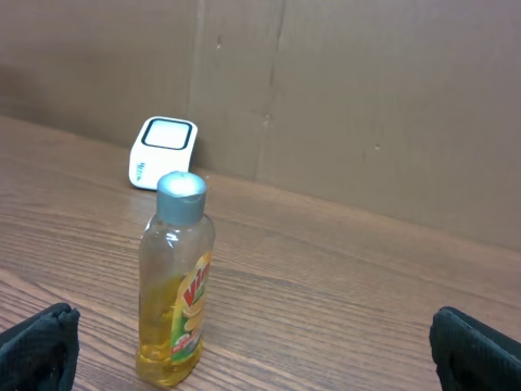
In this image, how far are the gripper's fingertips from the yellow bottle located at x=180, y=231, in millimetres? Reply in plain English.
It measures 138 mm.
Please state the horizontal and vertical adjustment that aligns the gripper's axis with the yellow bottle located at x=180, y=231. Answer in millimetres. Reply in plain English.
You'd move 52 mm to the left and 43 mm down.
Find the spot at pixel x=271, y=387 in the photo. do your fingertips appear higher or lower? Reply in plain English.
The fingertips are higher in the photo.
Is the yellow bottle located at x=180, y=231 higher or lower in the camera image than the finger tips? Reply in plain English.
In the camera image, the yellow bottle located at x=180, y=231 appears higher than the finger tips.
